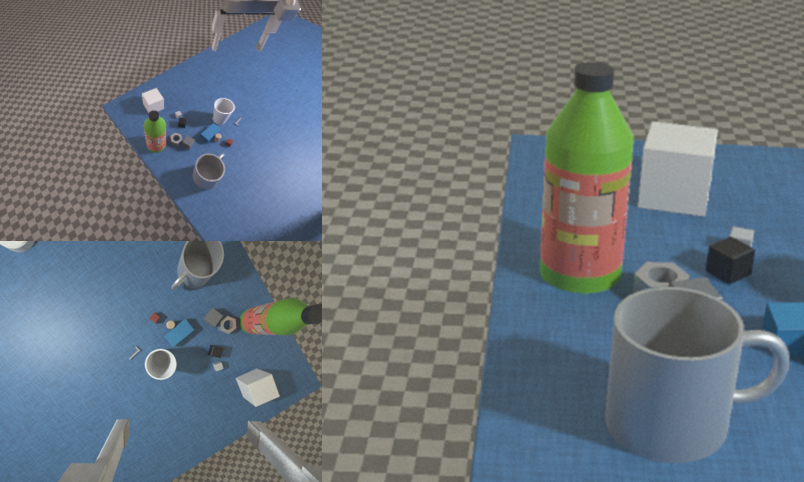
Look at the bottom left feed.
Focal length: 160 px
<question>Tell me the distance between the camera and the cylinder located at (170, 324). I need it in cm. Number only.</question>
<answer>39.6</answer>
<question>Tell me the distance between the camera and the hex key located at (135, 353). I need it in cm. Number only.</question>
<answer>43.2</answer>
<question>Tell me the distance between the camera and the cup located at (160, 364). I need it in cm. Number only.</question>
<answer>44.0</answer>
<question>Tell me the distance between the camera and the bottle located at (280, 317). I need it in cm. Number only.</question>
<answer>29.3</answer>
<question>How far left or right of the fingertips is the cup located at (160, 364) in cm? Number only. Count left as positive.</question>
<answer>+2.5</answer>
<question>Tell me the sideways distance I'd have to cover to line up with the hex key located at (135, 353). I need it in cm. Number only. Count left as positive.</question>
<answer>+9.2</answer>
<question>how much up/down does the arm need to go, in the gripper frame, to face the hex key located at (135, 353) straight on
I need it in cm. Number only. Positive means down.</question>
<answer>-3.1</answer>
